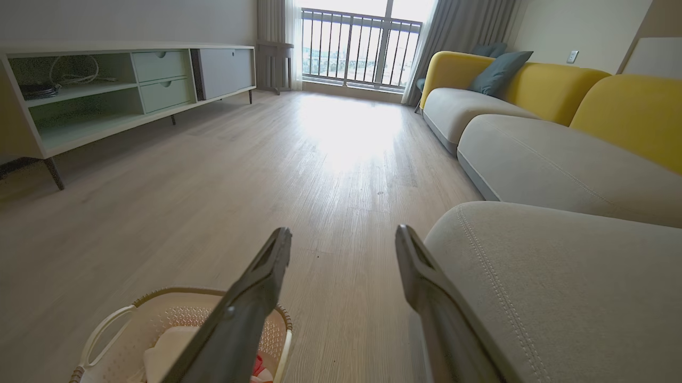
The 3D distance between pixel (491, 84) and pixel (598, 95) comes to 1.0 m.
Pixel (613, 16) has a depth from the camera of 1.6 m.
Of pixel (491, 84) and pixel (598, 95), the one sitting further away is pixel (491, 84).
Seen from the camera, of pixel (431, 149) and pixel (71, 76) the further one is pixel (431, 149).
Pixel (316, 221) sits 1.0 m from the camera.
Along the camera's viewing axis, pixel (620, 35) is 1.5 m out.
